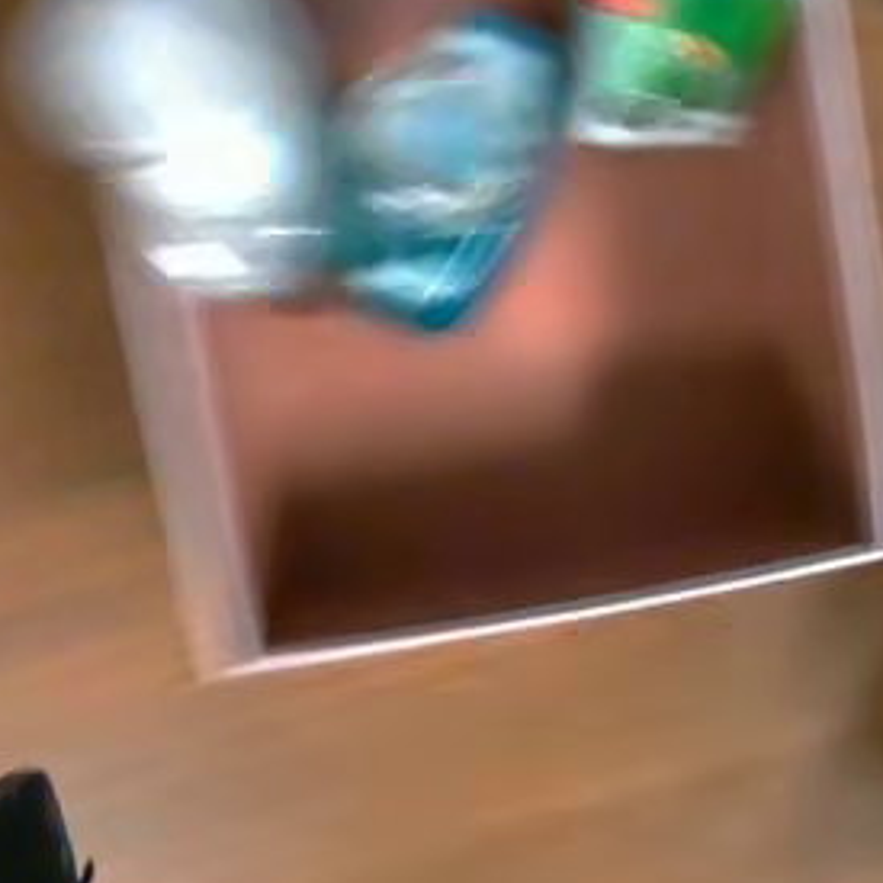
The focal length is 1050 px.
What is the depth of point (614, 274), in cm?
37.3
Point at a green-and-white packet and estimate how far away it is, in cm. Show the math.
Position in the image: (675, 20)
Edges: (577, 31), (792, 25)
Size in pixels = √((792 − 577)² + (31 − 25)²) = 215 px
Actual size ≈ 6.2 cm
Depth = focal length × actual size ÷ size in pixels = 1050 × 6.2 ÷ 215 = 30.3 cm
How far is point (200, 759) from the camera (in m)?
0.381
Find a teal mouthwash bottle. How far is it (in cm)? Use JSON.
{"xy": [425, 171], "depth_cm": 19.5}
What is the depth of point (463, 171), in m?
0.198
